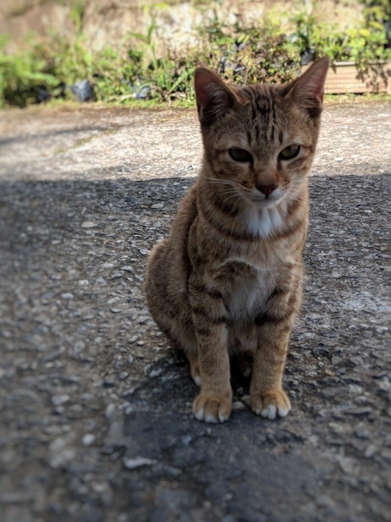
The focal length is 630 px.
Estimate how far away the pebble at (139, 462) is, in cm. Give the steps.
Edges: (123, 464), (156, 460)
True span: about 2.3 cm
Apparent span = sqrt((156 - 123)^2 + (464 - 460)^2) = 33 px
Distance from the camera = focal length * true span / apparent span = 630 * 2.3 / 33 = 43.9 cm
